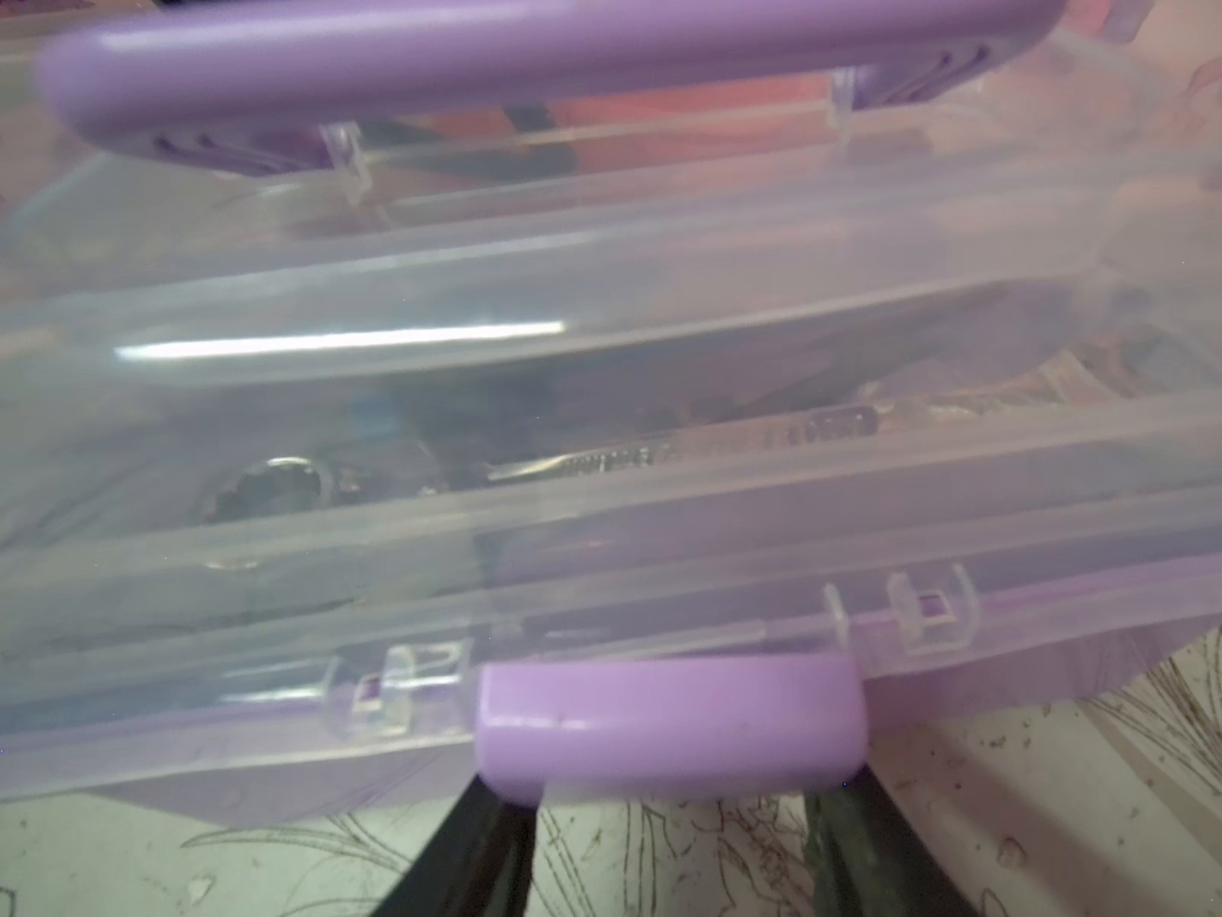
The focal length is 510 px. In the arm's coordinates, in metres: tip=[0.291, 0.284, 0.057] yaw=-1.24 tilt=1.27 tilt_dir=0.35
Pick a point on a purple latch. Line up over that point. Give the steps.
Purple latch: at (548, 727)
Going straight down, the gripper lands at: (688, 813)
Error right in the picture ≈ -0.013 m
Error up in the picture ≈ -0.009 m, after correcting for the viewing angle (in raw pixels, the point is above the landing spot)
Picture right, in the arm's axes = (cos(yaw), sin(yaw)) = (cos(-1.24), sin(-1.24)) = (0.325, -0.946)
Picture up, in the arm's axes = (-sin(yaw), cos(yaw)) = (0.946, 0.325)
Move = error right * picture right + error up * picture up = -0.013 * (0.325, -0.946) + (-0.009) * (0.946, 0.325) = (-0.013, 0.009) m
New position = tip + move = (0.291, 0.284) + (-0.013, 0.009) = (0.278, 0.293) m
Length of the move = sqrt((-0.013)^2 + 0.009^2) = 0.016 m
Lined up before the move (within 0.02 m)? 0.016 < 0.02, so yes
